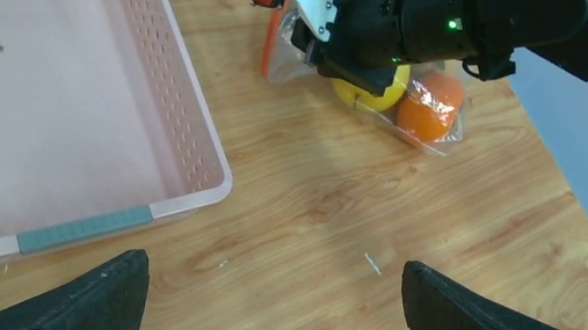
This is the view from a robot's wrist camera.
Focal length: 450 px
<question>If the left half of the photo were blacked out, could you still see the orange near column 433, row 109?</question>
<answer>yes</answer>
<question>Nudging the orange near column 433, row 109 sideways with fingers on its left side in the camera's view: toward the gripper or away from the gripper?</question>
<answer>away from the gripper</answer>
